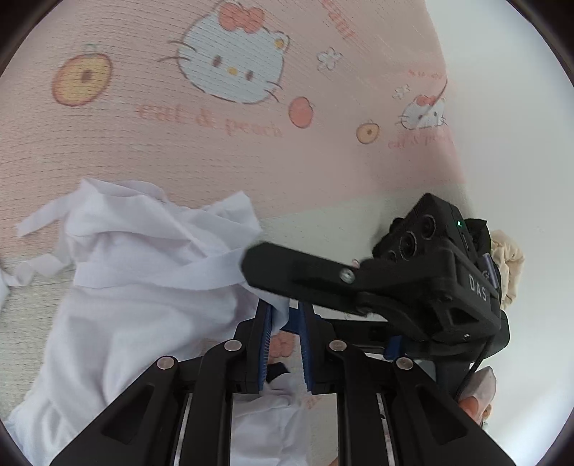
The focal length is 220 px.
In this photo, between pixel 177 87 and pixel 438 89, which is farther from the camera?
pixel 438 89

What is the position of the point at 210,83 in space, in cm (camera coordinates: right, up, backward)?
(-8.9, 19.4, -20.2)

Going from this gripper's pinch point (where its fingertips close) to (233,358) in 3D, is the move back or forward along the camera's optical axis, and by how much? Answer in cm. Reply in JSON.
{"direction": "back", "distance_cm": 6.1}

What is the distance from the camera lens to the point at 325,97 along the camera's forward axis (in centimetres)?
31.4

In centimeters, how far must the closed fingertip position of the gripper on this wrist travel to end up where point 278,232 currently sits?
13.0

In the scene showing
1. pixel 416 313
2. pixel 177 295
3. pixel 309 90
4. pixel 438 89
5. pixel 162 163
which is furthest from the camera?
pixel 438 89

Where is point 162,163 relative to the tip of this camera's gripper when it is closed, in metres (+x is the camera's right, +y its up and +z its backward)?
(-0.115, 0.112, -0.046)

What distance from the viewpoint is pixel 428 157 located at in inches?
17.85

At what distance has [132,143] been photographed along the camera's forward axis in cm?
15.5

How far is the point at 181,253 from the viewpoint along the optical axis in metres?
0.14

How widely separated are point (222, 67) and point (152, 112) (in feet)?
0.35

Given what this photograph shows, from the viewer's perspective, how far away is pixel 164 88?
167 millimetres

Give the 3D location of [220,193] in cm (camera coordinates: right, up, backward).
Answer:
(-6.4, 5.3, -21.3)

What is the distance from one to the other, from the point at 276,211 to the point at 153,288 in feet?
0.55

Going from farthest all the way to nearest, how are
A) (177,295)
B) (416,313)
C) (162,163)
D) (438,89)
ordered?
(438,89) → (162,163) → (177,295) → (416,313)

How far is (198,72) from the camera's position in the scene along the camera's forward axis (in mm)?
183

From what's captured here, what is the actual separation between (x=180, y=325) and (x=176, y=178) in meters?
0.13

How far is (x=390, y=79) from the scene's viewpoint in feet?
1.12

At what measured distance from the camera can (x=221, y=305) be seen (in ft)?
0.47

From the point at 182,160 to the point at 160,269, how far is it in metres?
0.12

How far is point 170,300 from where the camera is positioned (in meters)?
0.13

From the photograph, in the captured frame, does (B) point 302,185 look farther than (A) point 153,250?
Yes

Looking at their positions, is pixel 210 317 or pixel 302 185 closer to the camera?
pixel 210 317

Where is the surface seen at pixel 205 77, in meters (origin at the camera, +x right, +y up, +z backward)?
(-0.094, 0.198, -0.194)

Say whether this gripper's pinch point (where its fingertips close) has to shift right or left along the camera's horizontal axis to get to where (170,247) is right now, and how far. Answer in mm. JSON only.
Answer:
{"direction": "left", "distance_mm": 80}

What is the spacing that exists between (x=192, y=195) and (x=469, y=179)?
2.003ft

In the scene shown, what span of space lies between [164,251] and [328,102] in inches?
13.83
